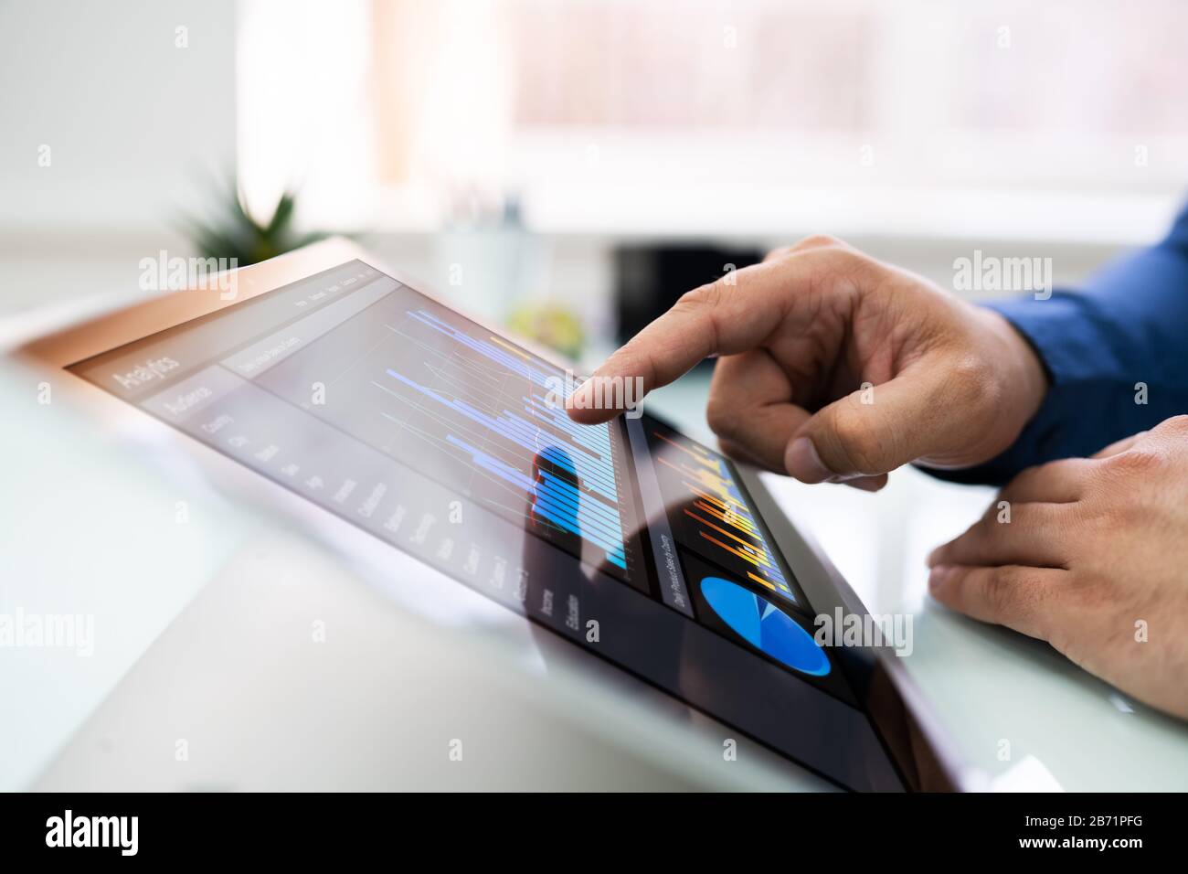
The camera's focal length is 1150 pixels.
**How far does the camera sit from the tablet screen (millimeters)?**
Measured from the camera, the tablet screen is 265 mm away.

